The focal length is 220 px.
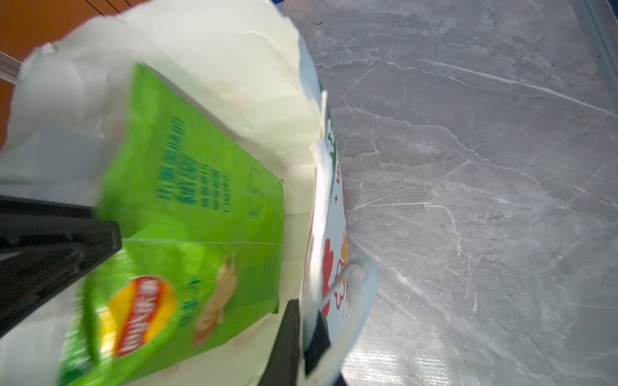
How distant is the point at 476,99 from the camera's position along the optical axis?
0.304m

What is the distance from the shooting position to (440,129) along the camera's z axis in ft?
1.014

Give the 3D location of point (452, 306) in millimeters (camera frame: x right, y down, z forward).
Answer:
(184, 137, 264)

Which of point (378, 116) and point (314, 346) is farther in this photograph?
point (378, 116)

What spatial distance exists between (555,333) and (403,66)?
1.194ft

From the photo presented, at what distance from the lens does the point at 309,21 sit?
1.350ft

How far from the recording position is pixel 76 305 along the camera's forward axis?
112 mm

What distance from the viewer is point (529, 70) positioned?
0.964 feet

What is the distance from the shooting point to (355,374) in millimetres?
277

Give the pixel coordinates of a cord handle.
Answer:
[372, 284]

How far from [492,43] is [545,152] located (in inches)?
6.37

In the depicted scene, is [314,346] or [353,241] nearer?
[314,346]

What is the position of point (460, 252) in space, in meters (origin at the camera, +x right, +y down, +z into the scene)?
(0.200, 0.078, 0.273)

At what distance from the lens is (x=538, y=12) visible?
12.03 inches

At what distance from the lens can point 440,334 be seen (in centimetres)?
26.2

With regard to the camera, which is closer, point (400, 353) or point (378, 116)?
point (400, 353)

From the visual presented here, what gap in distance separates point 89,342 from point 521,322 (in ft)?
1.272

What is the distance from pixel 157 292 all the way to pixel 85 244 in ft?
0.164
